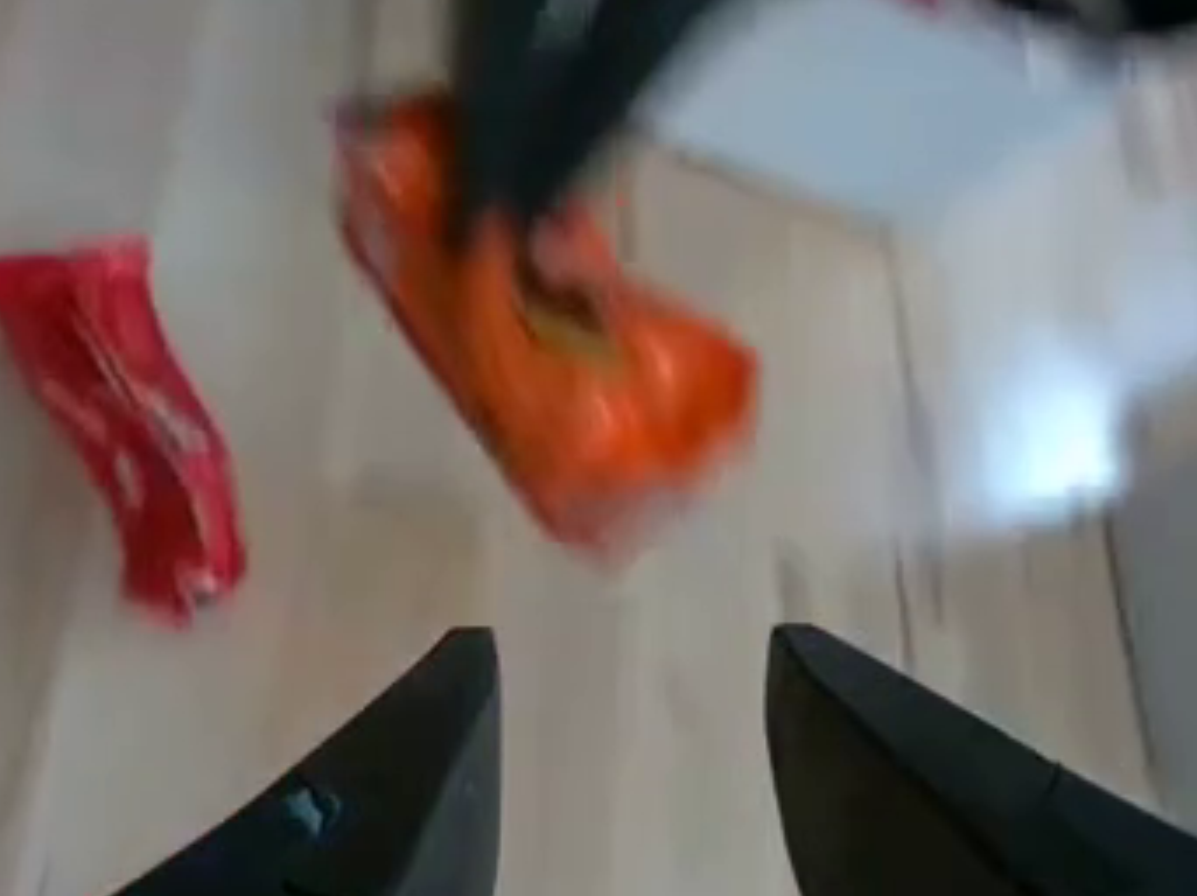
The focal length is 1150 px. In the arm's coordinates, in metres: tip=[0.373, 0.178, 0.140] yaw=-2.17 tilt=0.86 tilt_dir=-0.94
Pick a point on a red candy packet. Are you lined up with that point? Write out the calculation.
Red candy packet: at (64, 295)
Spot straight below the gripper: (341, 871)
Gap right in the picture ≈ -0.072 m
Gap up in the picture ≈ 0.111 m
Picture right, in the arm's axes = (cos(yaw), sin(yaw)) = (cos(-2.17), sin(-2.17)) = (-0.564, -0.826)
Picture up, in the arm's axes = (-sin(yaw), cos(yaw)) = (0.826, -0.564)
Move = gap right · picture right + gap up · picture up = -0.072 · (-0.564, -0.826) + 0.111 · (0.826, -0.564) = (0.132, -0.003) m
Target = tip + move = (0.373, 0.178) + (0.132, -0.003) = (0.505, 0.175) m
Length of the move = √(0.132² + (-0.003)²) = 0.132 m
Lined up (within 0.02 m)? 0.132 ≥ 0.02, so no
